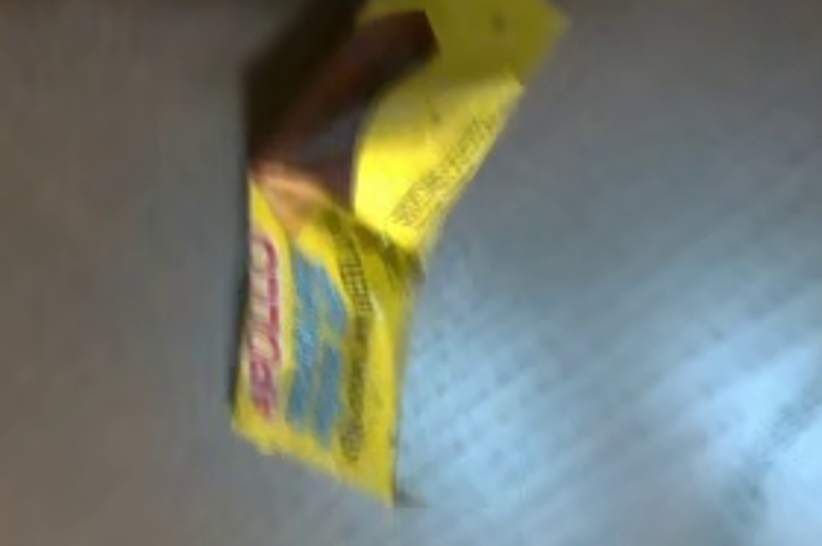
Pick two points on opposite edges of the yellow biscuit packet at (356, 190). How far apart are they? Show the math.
Real span ≈ 3.5 cm
Edge pixels: (254, 154), (443, 221)
Span in pixels = √((443 − 254)² + (221 − 154)²) = 201 px
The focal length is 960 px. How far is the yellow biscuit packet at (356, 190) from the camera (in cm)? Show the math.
Depth = focal length × real span / span in pixels = 960 × 3.5 / 201 = 16.7 cm
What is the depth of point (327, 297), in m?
0.170
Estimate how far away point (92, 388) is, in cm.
21.3
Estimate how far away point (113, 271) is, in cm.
20.4
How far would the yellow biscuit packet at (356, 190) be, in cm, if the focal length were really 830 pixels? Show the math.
Depth = focal length × real span / span in pixels = 830 × 3.5 / 201 = 14.5 cm
